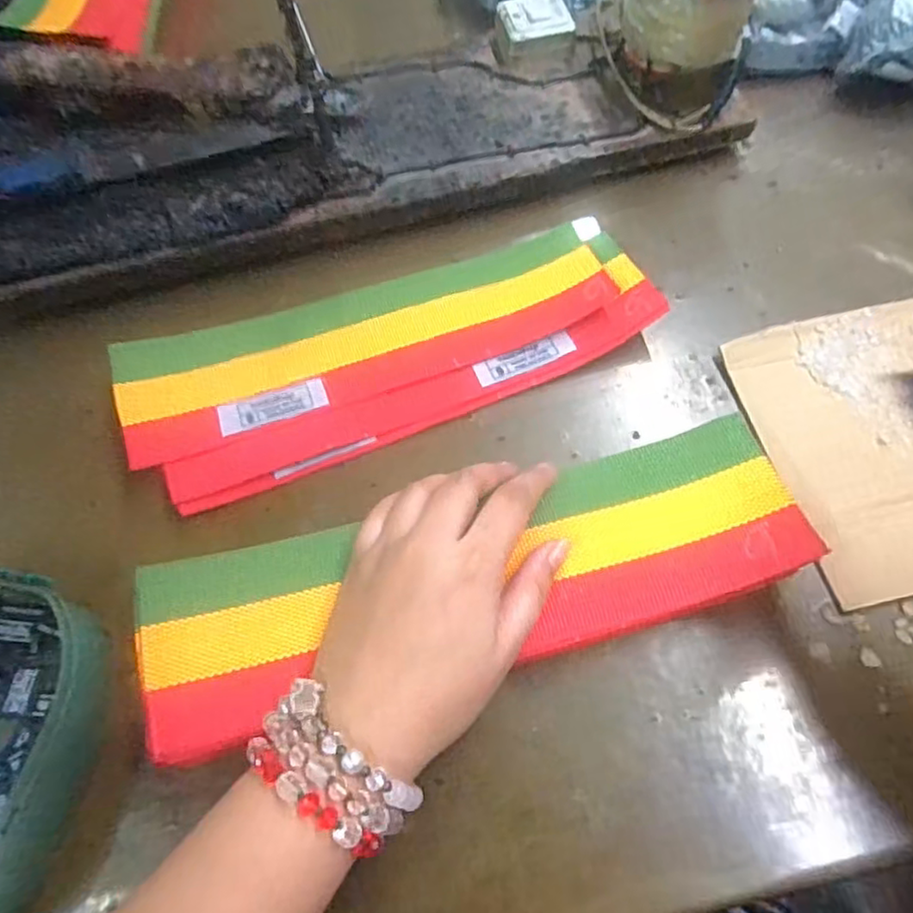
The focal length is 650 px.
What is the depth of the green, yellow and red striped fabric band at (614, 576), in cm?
29.7
